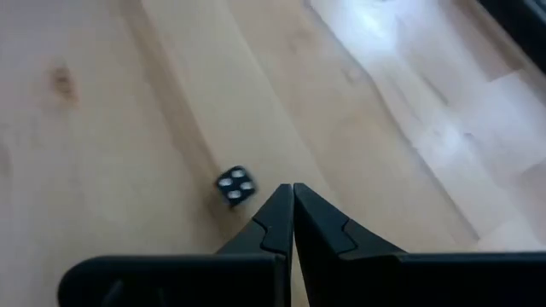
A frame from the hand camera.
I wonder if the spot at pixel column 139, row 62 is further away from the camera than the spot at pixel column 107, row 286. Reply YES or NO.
YES
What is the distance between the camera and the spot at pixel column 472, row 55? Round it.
7in
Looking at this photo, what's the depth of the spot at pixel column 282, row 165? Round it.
5in
